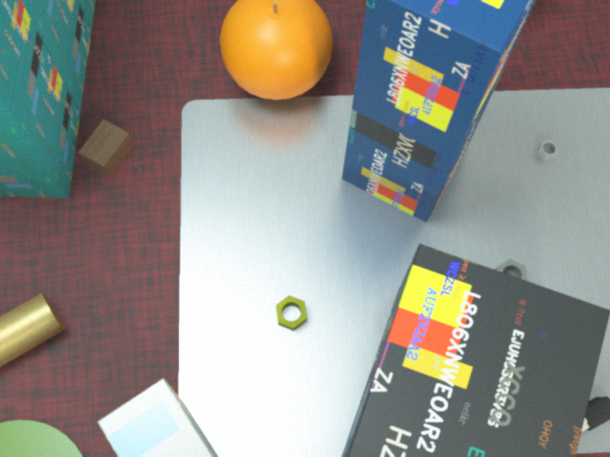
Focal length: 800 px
The distance of the block at pixel (106,148) from the nut at pixel (290,303) is about 0.164 m.
From where the picture was taken, the nut at pixel (290,303) is about 0.522 m away.
In the comparison between the surface at (253,188) and the surface at (522,434), the closer to the camera is the surface at (522,434).
The camera is separated from the block at pixel (106,148) by 0.547 m.
